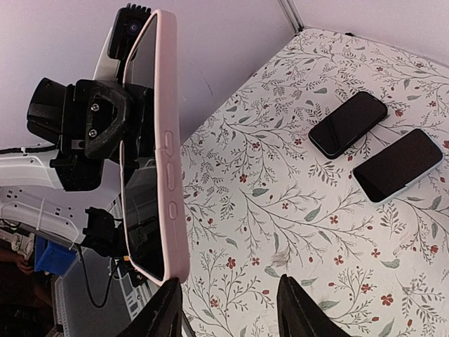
In the tool frame, the pink case at (170, 200) is offset from the fingertips by 0.9 in left, 1.3 in up and 0.7 in forward.
The alignment correction needed for the phone at (362, 111) in the tool frame is 9.6 in right and 0.7 in up.
Ignoring sideways offset, the phone at (362, 111) is ahead of the fingertips along the gripper's axis by 12.4 in.
